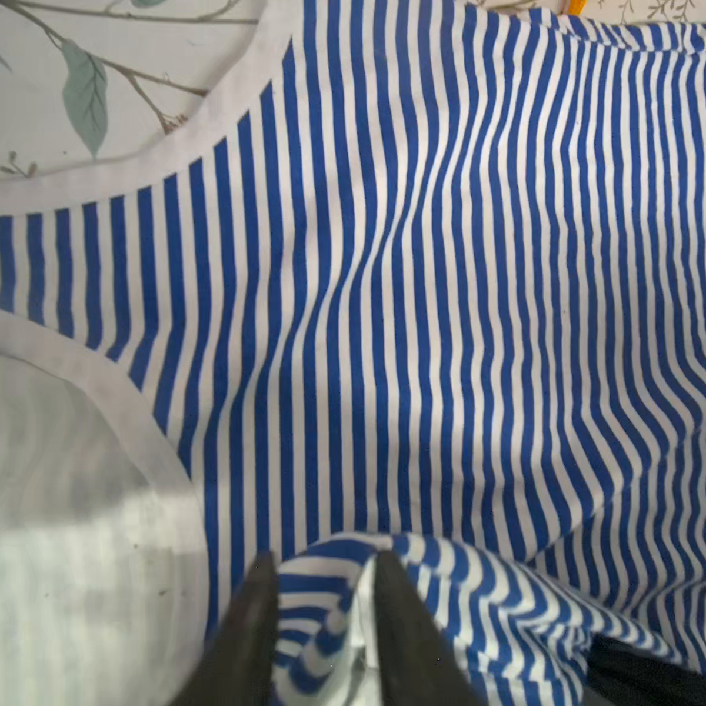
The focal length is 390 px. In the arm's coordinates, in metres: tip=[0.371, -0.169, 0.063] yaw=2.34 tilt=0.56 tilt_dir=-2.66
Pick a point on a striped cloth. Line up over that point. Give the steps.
Striped cloth: at (491, 287)
Going straight down, the gripper lands at: (315, 502)
Offset right in the picture ≈ 0.074 m
Offset up in the picture ≈ 0.080 m
Picture right, in the arm's axes = (cos(yaw), sin(yaw)) = (cos(2.34), sin(2.34)) = (-0.696, 0.718)
Picture up, in the arm's axes = (-sin(yaw), cos(yaw)) = (-0.718, -0.696)
Move = offset right * picture right + offset up * picture up = 0.074 * (-0.696, 0.718) + 0.080 * (-0.718, -0.696) = (-0.109, -0.003) m
Goal = tip + move = (0.371, -0.169) + (-0.109, -0.003) = (0.262, -0.172) m
Length of the move = sqrt((-0.109)^2 + (-0.003)^2) = 0.109 m
Lined up to begin with (within 0.02 m)? 0.109 >= 0.02, so no
